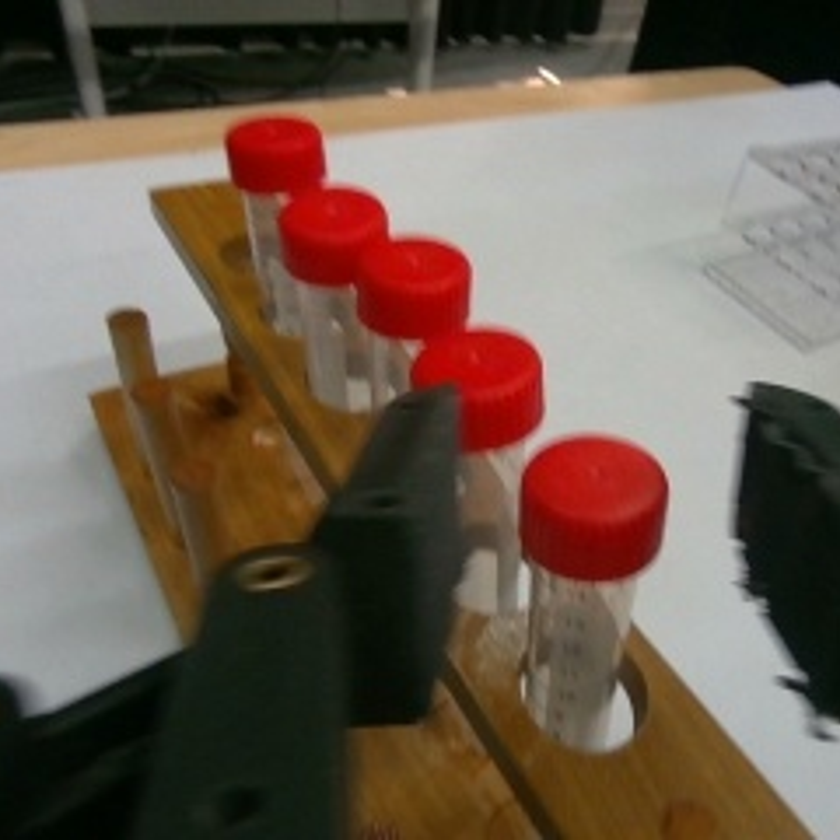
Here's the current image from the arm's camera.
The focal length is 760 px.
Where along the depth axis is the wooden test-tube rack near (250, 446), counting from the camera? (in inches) 10.0 inches
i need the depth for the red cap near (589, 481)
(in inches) 3.7 inches
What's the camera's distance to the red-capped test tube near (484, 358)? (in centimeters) 12.0 centimeters
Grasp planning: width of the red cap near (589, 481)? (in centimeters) 1.7 centimeters
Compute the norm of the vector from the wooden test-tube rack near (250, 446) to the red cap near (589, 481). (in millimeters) 190 millimeters
